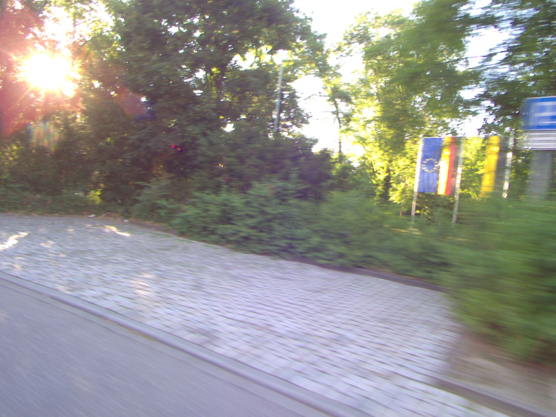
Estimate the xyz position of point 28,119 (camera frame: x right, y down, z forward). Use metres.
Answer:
(-9.42, -3.23, 13.47)

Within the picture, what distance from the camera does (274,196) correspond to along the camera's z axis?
9.81 m

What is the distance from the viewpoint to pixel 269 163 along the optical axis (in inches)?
428

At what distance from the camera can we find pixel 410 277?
7.34m

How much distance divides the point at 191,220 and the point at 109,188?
7.50m

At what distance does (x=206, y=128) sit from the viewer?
1300cm

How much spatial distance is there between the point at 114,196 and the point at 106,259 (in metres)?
9.65

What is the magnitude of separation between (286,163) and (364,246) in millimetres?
3306

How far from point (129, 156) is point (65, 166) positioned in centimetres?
235

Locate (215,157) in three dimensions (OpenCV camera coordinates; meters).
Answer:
(-2.05, -1.61, 11.56)

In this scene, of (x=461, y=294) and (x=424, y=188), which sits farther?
(x=424, y=188)

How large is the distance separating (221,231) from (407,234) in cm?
532

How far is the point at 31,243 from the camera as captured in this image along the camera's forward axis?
319 inches

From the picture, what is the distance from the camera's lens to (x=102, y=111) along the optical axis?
1387 cm

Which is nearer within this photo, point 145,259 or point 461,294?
point 461,294

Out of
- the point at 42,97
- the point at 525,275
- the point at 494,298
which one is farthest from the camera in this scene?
the point at 42,97

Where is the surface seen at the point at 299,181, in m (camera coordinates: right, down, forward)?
(0.64, -0.77, 10.18)

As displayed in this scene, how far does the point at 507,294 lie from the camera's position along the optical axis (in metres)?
3.99

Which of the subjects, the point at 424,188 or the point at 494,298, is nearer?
the point at 494,298

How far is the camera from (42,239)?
874 centimetres

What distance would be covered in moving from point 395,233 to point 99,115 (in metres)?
13.2

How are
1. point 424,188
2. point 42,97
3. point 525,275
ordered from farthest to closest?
1. point 424,188
2. point 42,97
3. point 525,275

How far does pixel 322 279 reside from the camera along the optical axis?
7.14 metres
